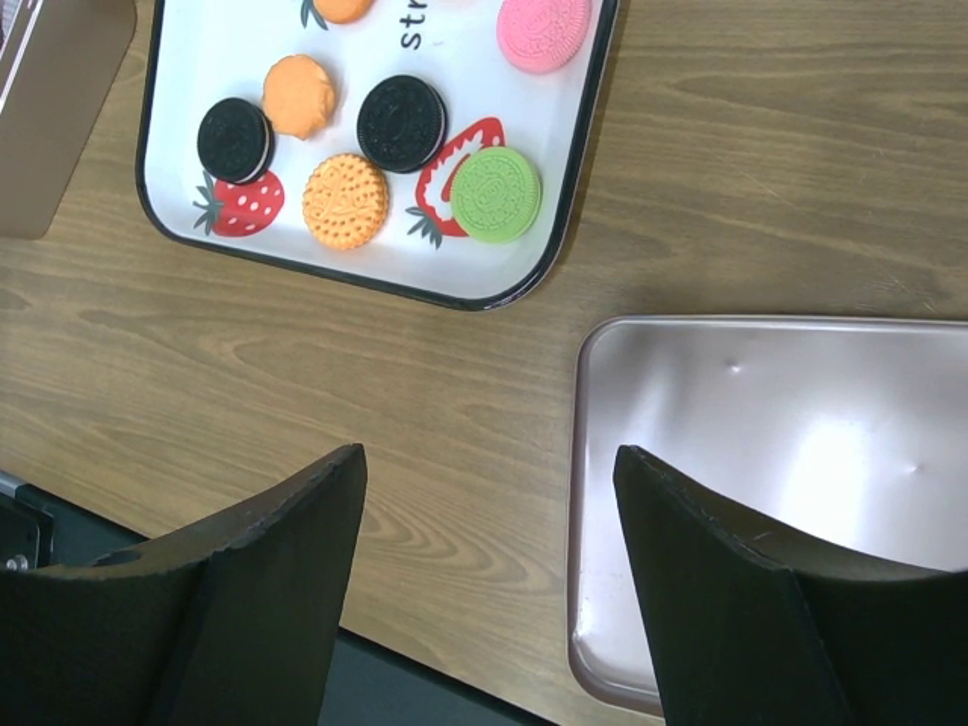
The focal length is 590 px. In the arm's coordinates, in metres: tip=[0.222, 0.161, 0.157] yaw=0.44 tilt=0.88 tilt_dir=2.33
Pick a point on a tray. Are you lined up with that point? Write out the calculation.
Tray: at (214, 46)
Going straight down, the gripper lands at: (595, 382)
Error right in the picture: about -0.222 m
Error up in the picture: about 0.191 m
Picture right, in the arm's axes = (cos(yaw), sin(yaw)) = (cos(0.44), sin(0.44)) = (0.905, 0.426)
Picture up, in the arm's axes = (-sin(yaw), cos(yaw)) = (-0.426, 0.905)
Move = error right * picture right + error up * picture up = -0.222 * (0.905, 0.426) + 0.191 * (-0.426, 0.905) = (-0.282, 0.078) m
Goal = tip + move = (0.222, 0.161) + (-0.282, 0.078) = (-0.060, 0.239) m
Length of the move = sqrt((-0.282)^2 + 0.078^2) = 0.293 m
Lined up (within 0.02 m)? 0.293 >= 0.02, so no
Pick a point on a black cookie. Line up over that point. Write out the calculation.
Black cookie: at (401, 127)
Going straight down, the gripper lands at: (595, 382)
Error right in the picture: about -0.094 m
Error up in the picture: about 0.125 m
Picture right, in the arm's axes = (cos(yaw), sin(yaw)) = (cos(0.44), sin(0.44)) = (0.905, 0.426)
Picture up, in the arm's axes = (-sin(yaw), cos(yaw)) = (-0.426, 0.905)
Move = error right * picture right + error up * picture up = -0.094 * (0.905, 0.426) + 0.125 * (-0.426, 0.905) = (-0.138, 0.073) m
Goal = tip + move = (0.222, 0.161) + (-0.138, 0.073) = (0.084, 0.234) m
Length of the move = sqrt((-0.138)^2 + 0.073^2) = 0.156 m
Lined up already (within 0.02 m)? 0.156 >= 0.02, so no
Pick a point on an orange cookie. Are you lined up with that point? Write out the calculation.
Orange cookie: at (348, 197)
Going straight down, the gripper lands at: (595, 382)
Error right in the picture: about -0.124 m
Error up in the picture: about 0.093 m
Picture right, in the arm's axes = (cos(yaw), sin(yaw)) = (cos(0.44), sin(0.44)) = (0.905, 0.426)
Picture up, in the arm's axes = (-sin(yaw), cos(yaw)) = (-0.426, 0.905)
Move = error right * picture right + error up * picture up = -0.124 * (0.905, 0.426) + 0.093 * (-0.426, 0.905) = (-0.152, 0.031) m
Goal = tip + move = (0.222, 0.161) + (-0.152, 0.031) = (0.070, 0.192) m
Length of the move = sqrt((-0.152)^2 + 0.031^2) = 0.155 m
Lined up (within 0.02 m)? 0.155 >= 0.02, so no
